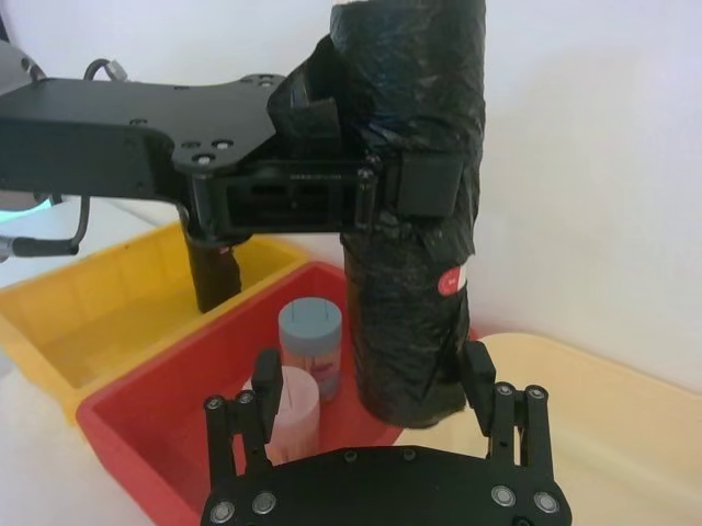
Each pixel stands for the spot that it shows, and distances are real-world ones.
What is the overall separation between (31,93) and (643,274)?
335 mm

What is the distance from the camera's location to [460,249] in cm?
13.8

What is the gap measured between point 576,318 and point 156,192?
0.306m

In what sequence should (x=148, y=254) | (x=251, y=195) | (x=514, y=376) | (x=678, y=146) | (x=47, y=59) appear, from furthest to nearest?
(x=47, y=59) → (x=148, y=254) → (x=514, y=376) → (x=678, y=146) → (x=251, y=195)

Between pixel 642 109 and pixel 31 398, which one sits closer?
pixel 642 109

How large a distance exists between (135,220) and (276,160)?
1.837ft

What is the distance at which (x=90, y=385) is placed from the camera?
288 mm

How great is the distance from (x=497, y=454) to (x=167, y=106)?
0.148 m

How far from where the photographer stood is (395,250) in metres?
0.137

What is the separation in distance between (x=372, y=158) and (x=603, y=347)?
28.8 centimetres

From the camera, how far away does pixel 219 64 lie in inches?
16.71

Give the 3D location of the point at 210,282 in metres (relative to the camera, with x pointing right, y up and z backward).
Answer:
(-0.141, -0.019, -0.426)

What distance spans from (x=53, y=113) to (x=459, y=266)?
132 mm

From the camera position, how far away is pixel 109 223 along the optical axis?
59.3 centimetres

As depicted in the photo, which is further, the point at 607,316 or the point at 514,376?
the point at 514,376

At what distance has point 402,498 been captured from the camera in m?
0.099

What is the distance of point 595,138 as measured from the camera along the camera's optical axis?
266mm

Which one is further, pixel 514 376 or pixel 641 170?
pixel 514 376

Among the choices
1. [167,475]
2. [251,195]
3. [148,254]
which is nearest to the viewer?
[251,195]

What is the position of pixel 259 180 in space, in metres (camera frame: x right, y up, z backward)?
(-0.024, 0.021, -0.109)

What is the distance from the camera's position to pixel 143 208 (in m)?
0.602

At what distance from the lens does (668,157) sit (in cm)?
24.7

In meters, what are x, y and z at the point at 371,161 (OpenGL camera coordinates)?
(0.005, 0.028, -0.118)
